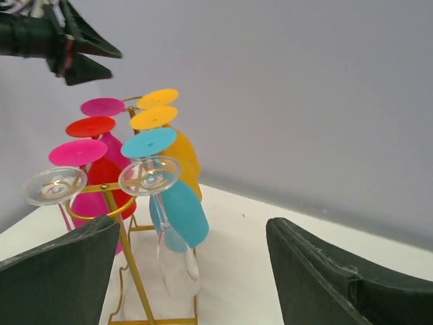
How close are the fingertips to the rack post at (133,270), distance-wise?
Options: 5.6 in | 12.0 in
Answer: 12.0 in
